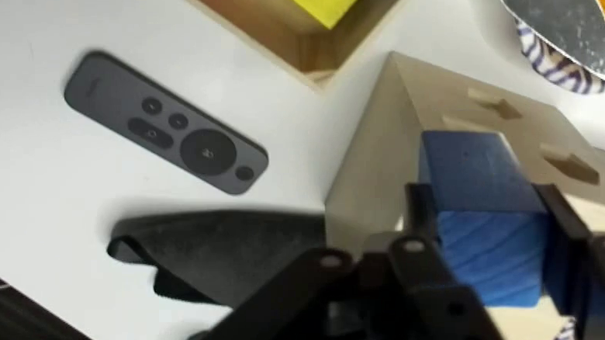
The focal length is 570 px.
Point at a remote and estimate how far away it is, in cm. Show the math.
Pixel: (112, 95)
Opposite edges: (75, 72), (255, 180)
Apparent size = √((255 − 75)² + (180 − 72)²) = 210 px
Real size ≈ 13.9 cm
Depth = focal length × real size ÷ apparent size = 570 × 13.9 ÷ 210 = 37.7 cm
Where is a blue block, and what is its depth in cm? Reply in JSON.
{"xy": [496, 221], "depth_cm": 15.2}
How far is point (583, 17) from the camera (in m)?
0.352
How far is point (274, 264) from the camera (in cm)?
44.2
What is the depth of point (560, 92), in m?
0.427
